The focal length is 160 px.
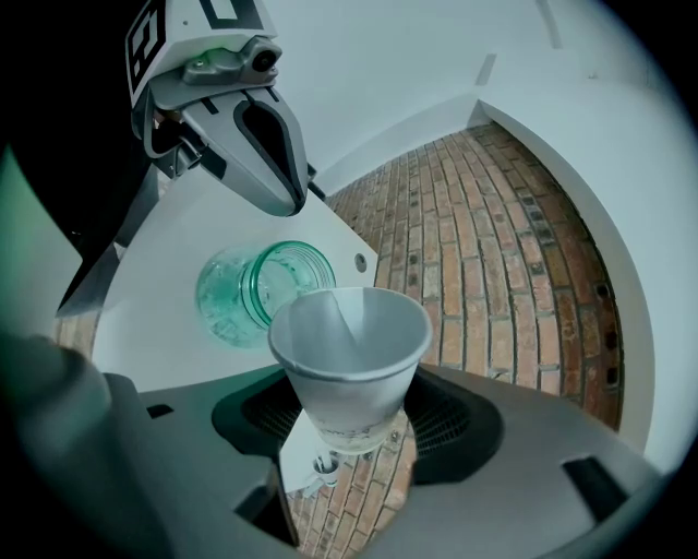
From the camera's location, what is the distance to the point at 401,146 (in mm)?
916

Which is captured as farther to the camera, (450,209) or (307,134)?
(307,134)

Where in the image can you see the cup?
(349, 349)

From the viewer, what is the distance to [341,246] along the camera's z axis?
503mm

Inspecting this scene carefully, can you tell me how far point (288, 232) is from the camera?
14.50 inches

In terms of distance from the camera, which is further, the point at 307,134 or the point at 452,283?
the point at 307,134

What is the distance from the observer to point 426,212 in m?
0.599

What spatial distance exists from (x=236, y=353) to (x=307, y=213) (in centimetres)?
36.6

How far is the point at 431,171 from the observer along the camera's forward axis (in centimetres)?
68.9

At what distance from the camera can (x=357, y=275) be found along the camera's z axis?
54.0 centimetres

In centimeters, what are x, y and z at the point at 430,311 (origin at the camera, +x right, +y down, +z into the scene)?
(22.0, 8.9, 43.4)

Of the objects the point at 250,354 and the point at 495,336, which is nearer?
the point at 250,354

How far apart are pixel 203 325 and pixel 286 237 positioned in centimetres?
25.0

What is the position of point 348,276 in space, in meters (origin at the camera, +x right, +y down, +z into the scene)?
(-0.011, -0.010, 0.506)

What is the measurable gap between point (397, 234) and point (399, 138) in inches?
31.72

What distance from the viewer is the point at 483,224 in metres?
0.427

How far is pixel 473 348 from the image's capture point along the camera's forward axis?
32.3cm

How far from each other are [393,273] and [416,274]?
88mm

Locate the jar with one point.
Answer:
(255, 290)
